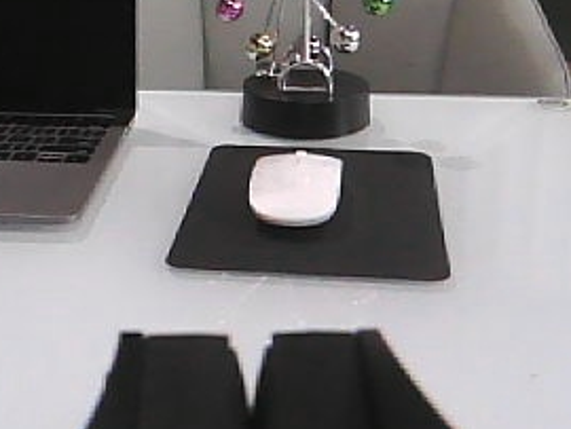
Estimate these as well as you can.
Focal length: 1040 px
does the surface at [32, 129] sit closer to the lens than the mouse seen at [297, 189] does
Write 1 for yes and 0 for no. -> 0
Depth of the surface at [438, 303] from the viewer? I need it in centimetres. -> 57.7 cm
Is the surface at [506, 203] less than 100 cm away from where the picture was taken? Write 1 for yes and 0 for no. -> 1
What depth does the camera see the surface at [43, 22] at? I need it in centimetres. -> 82.1 cm
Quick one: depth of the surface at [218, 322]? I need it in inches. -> 21.7 in
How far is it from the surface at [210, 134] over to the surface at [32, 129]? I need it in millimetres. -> 139 mm
